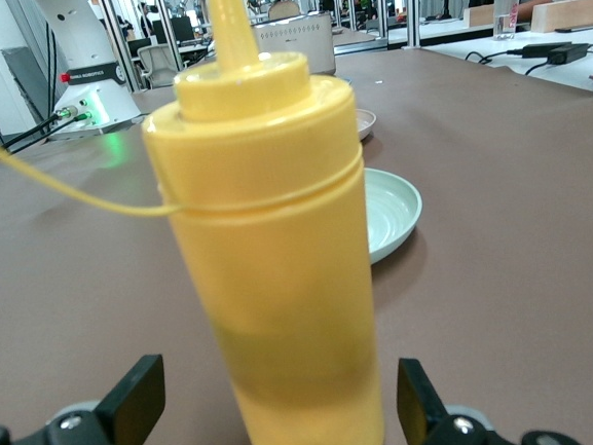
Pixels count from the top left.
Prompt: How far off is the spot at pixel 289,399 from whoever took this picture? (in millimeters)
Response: The camera is 126 mm from the spot at pixel 289,399.

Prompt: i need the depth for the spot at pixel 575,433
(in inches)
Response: Close to 6.8 in.

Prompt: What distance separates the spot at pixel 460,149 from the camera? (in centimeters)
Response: It's about 50.7 cm away.

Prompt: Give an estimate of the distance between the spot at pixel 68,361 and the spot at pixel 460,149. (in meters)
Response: Close to 0.475 m.

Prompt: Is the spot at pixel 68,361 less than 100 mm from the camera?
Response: No.

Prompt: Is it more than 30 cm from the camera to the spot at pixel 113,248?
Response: Yes.

